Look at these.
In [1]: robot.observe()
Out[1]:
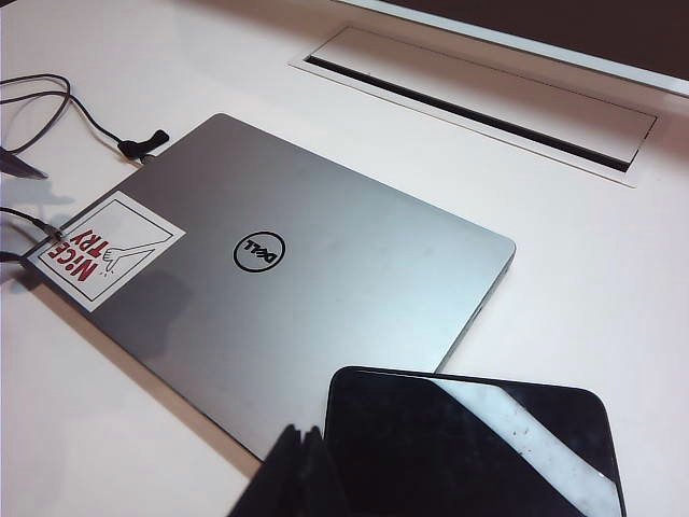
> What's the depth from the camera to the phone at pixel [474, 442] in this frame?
27 centimetres
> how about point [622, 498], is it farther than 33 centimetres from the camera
No
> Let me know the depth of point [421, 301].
34 centimetres
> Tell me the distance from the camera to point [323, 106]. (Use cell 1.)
53 centimetres
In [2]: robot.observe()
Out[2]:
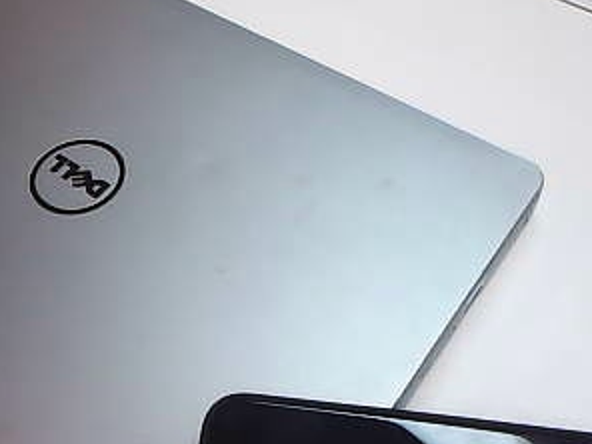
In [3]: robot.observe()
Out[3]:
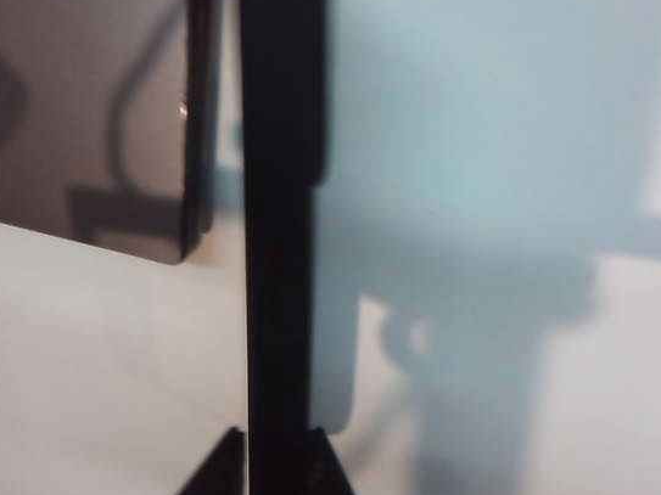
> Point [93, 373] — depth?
20 centimetres
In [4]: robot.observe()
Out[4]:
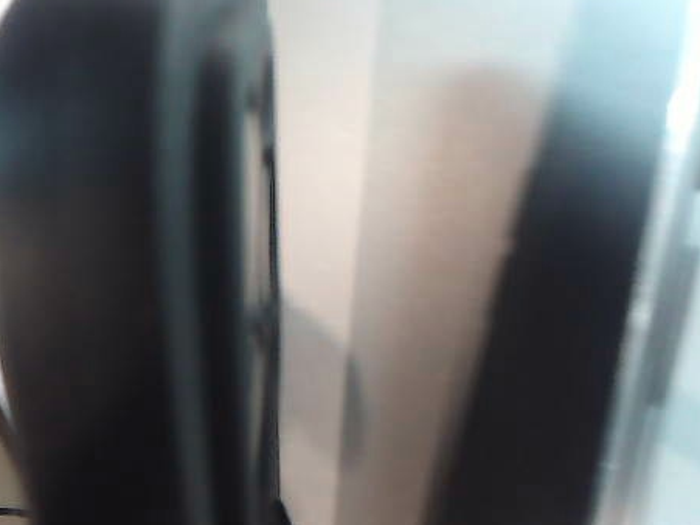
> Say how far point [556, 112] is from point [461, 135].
2 centimetres
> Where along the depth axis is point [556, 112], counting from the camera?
11 centimetres
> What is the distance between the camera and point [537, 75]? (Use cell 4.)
11 centimetres
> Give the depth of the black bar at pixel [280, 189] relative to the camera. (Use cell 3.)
16 centimetres
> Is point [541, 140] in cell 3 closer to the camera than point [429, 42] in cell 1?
Yes
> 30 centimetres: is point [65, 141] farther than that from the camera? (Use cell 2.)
Yes
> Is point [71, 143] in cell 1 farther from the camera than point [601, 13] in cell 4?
Yes
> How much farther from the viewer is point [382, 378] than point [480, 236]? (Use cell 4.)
3 centimetres
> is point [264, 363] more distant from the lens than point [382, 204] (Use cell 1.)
No
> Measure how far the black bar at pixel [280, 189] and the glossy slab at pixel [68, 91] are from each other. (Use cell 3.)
6 centimetres
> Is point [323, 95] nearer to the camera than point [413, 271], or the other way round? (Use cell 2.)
Point [413, 271]
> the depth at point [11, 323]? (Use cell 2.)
34 centimetres
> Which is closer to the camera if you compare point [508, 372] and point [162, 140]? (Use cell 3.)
Point [162, 140]
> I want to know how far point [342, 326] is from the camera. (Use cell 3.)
17 centimetres
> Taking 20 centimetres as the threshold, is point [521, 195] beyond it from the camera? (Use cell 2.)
Yes
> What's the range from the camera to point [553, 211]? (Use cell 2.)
39 centimetres
